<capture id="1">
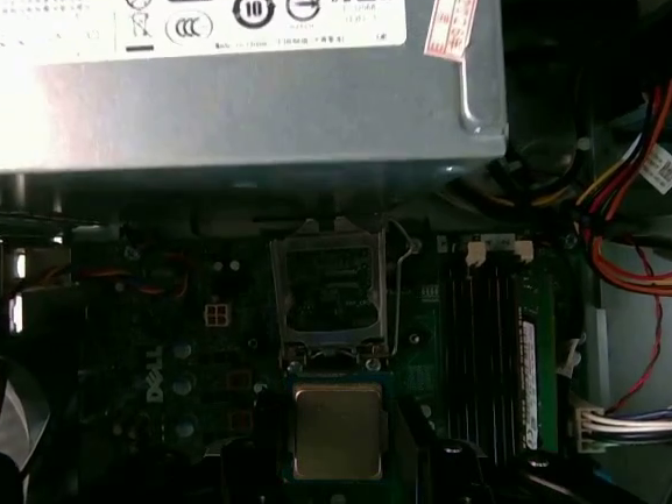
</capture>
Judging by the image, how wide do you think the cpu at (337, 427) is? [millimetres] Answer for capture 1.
30 mm
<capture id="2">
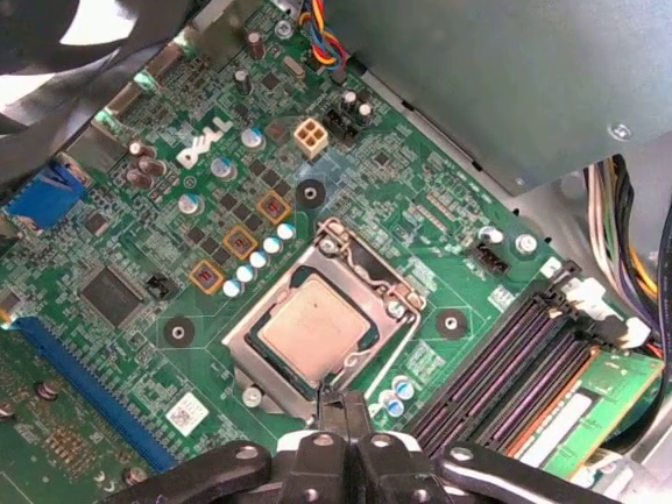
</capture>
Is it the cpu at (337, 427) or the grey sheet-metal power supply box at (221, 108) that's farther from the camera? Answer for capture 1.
the cpu
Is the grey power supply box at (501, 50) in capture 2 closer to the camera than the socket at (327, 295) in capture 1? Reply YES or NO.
YES
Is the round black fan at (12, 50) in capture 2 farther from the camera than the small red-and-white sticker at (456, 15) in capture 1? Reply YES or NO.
YES
